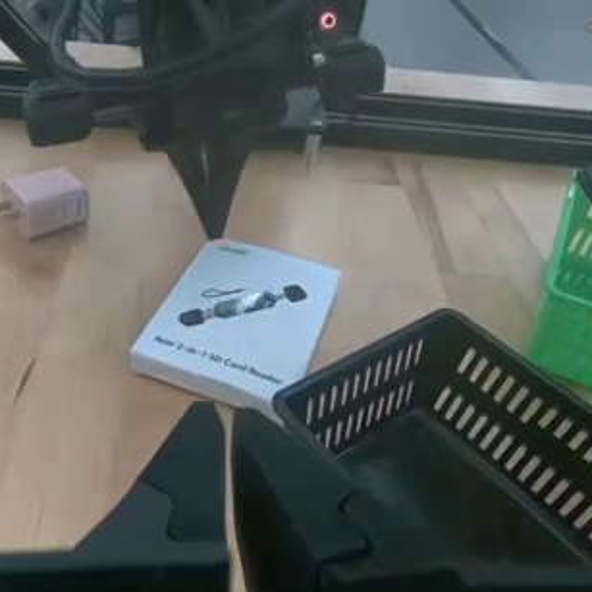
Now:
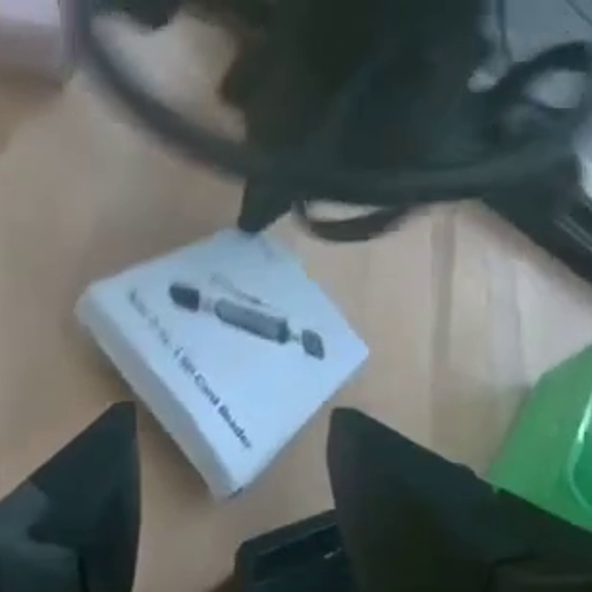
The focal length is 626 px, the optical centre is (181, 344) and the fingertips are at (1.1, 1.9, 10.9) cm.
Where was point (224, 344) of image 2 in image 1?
[232, 330]
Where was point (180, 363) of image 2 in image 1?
[209, 359]
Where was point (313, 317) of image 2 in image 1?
[287, 275]
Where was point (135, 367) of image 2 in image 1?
[183, 377]
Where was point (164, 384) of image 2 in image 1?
[206, 377]
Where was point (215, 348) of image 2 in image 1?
[226, 336]
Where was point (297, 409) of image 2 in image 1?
[305, 340]
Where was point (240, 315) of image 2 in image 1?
[233, 306]
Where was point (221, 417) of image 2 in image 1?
[253, 375]
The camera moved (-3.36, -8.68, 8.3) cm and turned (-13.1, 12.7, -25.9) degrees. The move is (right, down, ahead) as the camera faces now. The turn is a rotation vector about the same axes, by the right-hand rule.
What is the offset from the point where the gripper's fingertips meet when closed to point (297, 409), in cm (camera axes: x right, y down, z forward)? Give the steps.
Match in image 1: (305, 340)
Lens distortion: small
Corrected for the turn = (305, 340) rotated by (13.1, -12.7, 25.9) degrees = (191, 224)
Parallax in y = 224 − 409 = -185 px
Pixels from centre = 224 − 344 = -120 px
Depth = (focal length × move down − pixels from centre × move ahead) / parallax = (626 × (-8.68) − (-120) × 8.3) / (-185) = (-5433.68 − (-996)) / (-185) = -4437.68 / (-185) = 24.0 cm
Right of the camera = (x − centre x) × depth / focal length = (297 − 181) × 24.0 / 626 = 4.4 cm
Down from the camera = (y − centre y) × depth / focal length = (409 − 344) × 24.0 / 626 = 2.5 cm
From the fingertips = (right, down, depth) − fingertips = (4.4, 2.5, 24.0) − (1.1, 1.9, 10.9) = (3.3, 0.6, 13.1) cm
Between the fingers? no
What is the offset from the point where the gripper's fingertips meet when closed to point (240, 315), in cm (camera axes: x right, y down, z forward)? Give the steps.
Match in image 1: (233, 306)
Lens distortion: small
Corrected for the turn = (233, 306) rotated by (13.1, -12.7, 25.9) degrees = (142, 158)
Parallax in y = 158 − 315 = -157 px
Pixels from centre = 158 − 344 = -186 px
Depth = (focal length × move down − pixels from centre × move ahead) / parallax = (626 × (-8.68) − (-186) × 8.3) / (-157) = (-5433.68 − (-1543.8)) / (-157) = -3889.88 / (-157) = 24.8 cm
Right of the camera = (x − centre x) × depth / focal length = (240 − 181) × 24.8 / 626 = 2.3 cm
Down from the camera = (y − centre y) × depth / focal length = (315 − 344) × 24.8 / 626 = -1.1 cm
From the fingertips = (right, down, depth) − fingertips = (2.3, -1.1, 24.8) − (1.1, 1.9, 10.9) = (1.2, -3.0, 13.9) cm
Between the fingers? no
